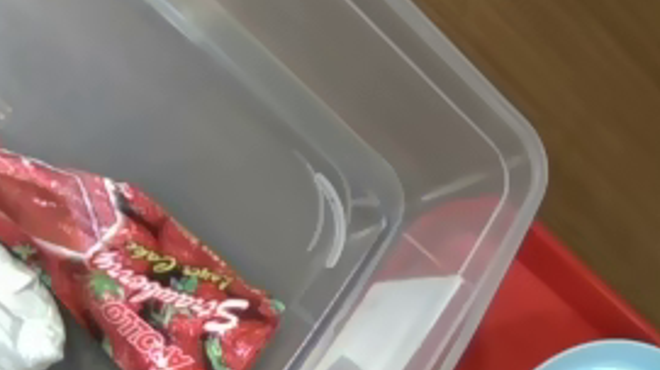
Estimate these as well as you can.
Guess how far the surface at x=646, y=164 is from the lens. Answer in m.
0.413 meters

Depth to the red wrapper located at x=86, y=254, please. Answer in m.
0.284 meters

What distance is the surface at x=444, y=366 from the camera at, in m?
0.226 meters

From this vantage point, how far off is the surface at x=191, y=113, in m?
0.322 meters

What depth does the camera see the surface at x=490, y=144 at, in m?
0.263 meters

